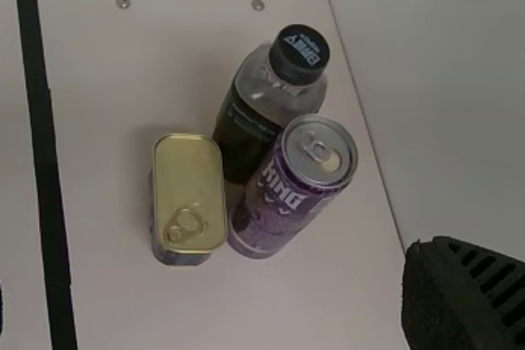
Ignore everything else; how wide is the can at column 309, row 165?
Answer: 5.1 cm
What's the z-distance of the can at column 309, row 165 from the camera?
Answer: 38.8 cm
